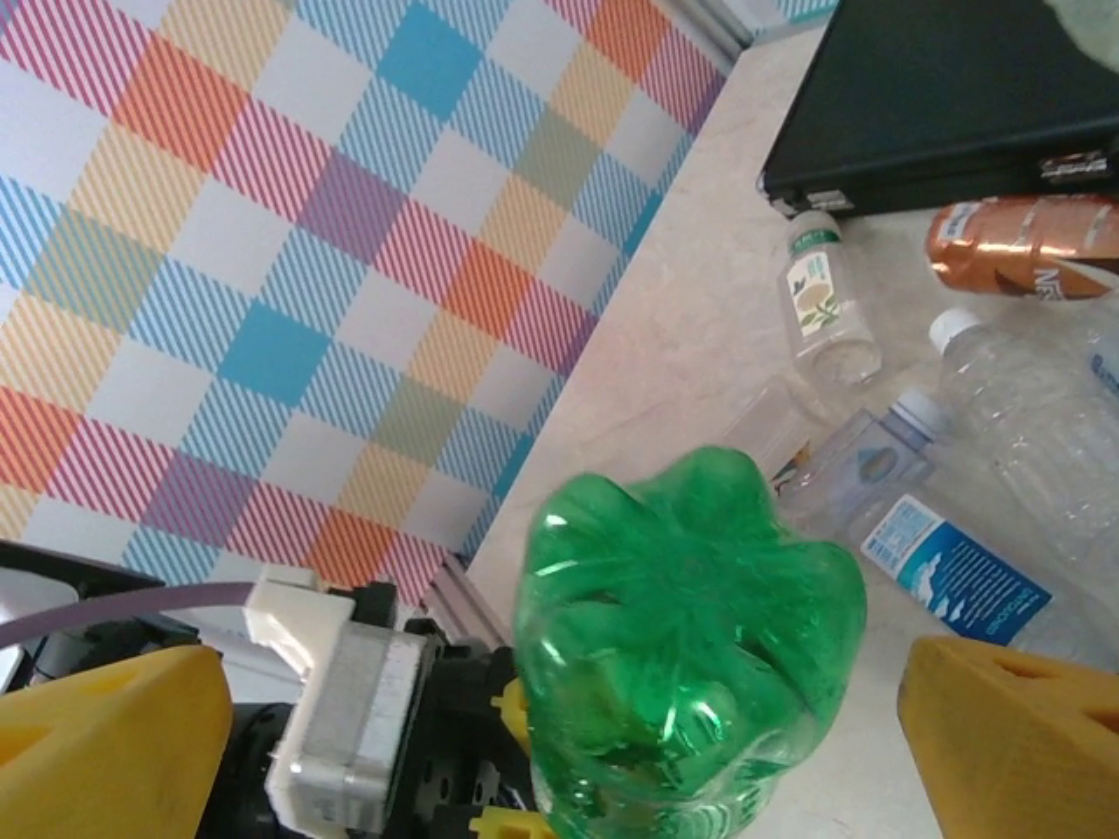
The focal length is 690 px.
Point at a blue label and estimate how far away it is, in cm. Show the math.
Position in the image: (985, 602)
Edge pixels: (878, 524), (1022, 626)
Span in pixels = sqrt((1022 - 878)^2 + (626 - 524)^2) = 176 px
True span: about 8.5 cm
Distance = focal length * true span / span in pixels = 690 * 8.5 / 176 = 33.3 cm
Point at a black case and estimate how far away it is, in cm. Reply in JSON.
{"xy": [934, 104], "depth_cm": 45.1}
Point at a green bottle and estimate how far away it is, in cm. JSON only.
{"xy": [689, 633], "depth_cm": 12.7}
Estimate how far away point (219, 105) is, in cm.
63.8
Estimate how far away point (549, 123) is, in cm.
78.5
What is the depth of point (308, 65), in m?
0.663
